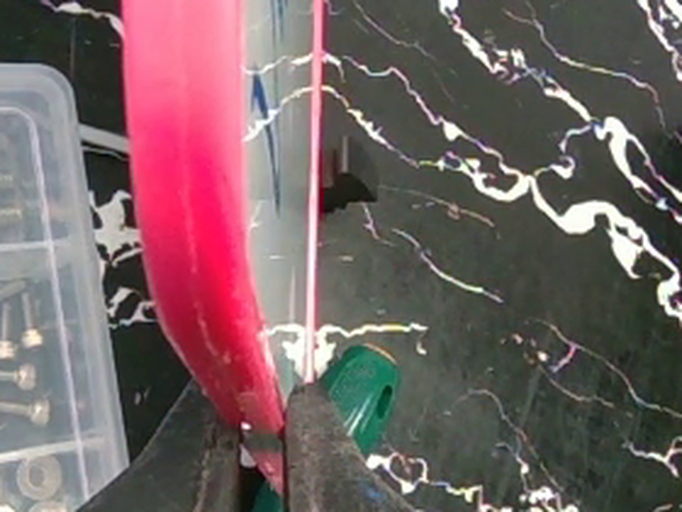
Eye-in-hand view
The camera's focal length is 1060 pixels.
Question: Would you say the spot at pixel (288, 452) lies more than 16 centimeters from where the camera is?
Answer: no

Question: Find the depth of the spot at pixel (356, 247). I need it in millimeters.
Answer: 374 millimeters

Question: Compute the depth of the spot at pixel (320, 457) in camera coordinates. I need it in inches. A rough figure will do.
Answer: 4 inches

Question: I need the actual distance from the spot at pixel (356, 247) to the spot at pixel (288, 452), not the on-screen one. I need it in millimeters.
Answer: 268 millimeters

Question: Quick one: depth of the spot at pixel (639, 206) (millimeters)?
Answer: 459 millimeters

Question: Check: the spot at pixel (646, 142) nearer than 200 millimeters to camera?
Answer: no

